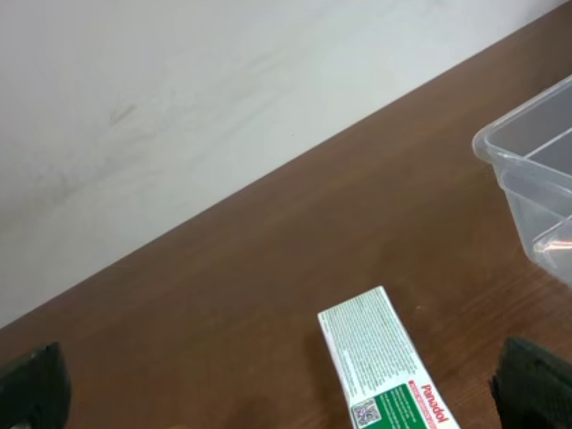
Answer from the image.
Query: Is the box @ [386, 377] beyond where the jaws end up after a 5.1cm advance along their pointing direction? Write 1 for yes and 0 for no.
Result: 1
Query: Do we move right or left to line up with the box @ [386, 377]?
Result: right
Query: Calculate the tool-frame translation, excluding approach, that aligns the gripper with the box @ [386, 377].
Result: right 5.7cm, down 12.6cm
